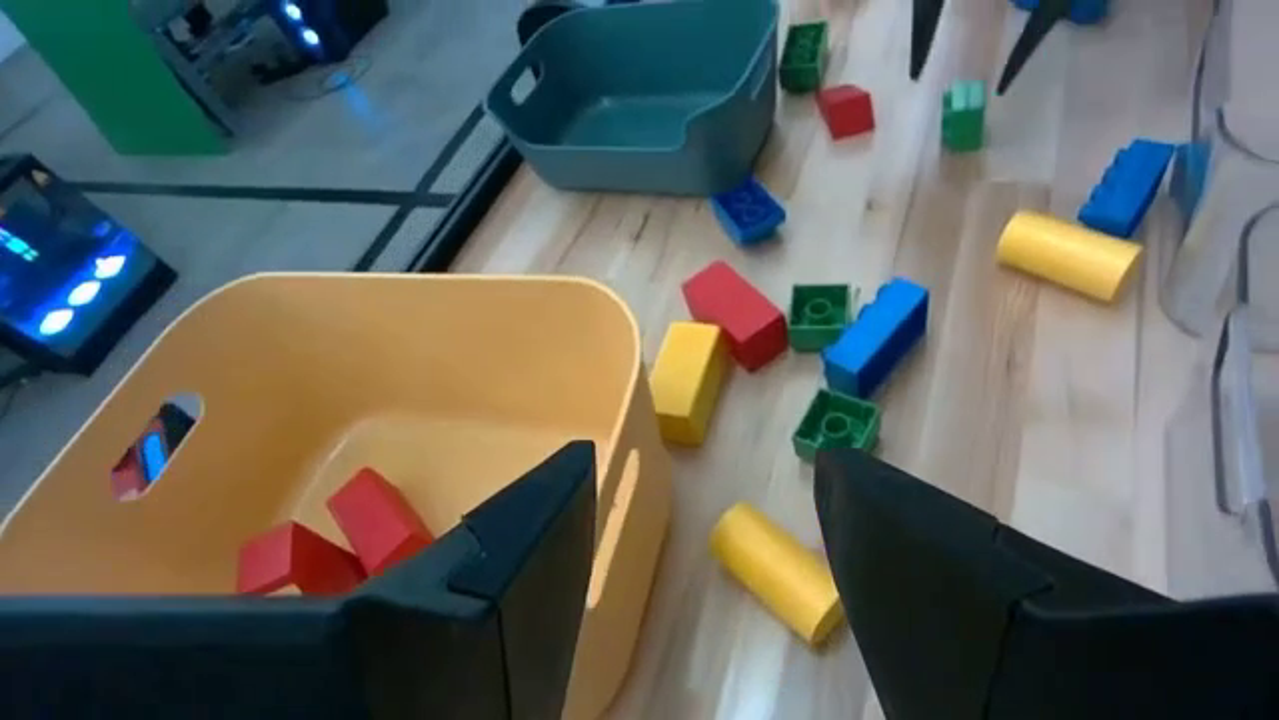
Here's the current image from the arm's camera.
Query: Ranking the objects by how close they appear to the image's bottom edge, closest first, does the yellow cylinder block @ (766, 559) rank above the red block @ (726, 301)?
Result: yes
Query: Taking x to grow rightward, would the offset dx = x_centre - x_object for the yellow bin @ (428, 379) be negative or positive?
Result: positive
